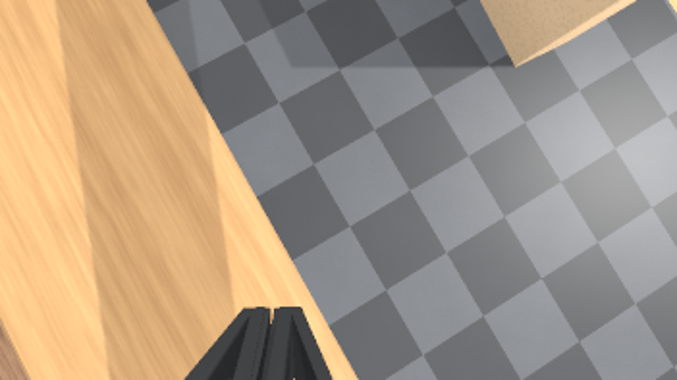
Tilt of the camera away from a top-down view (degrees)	6
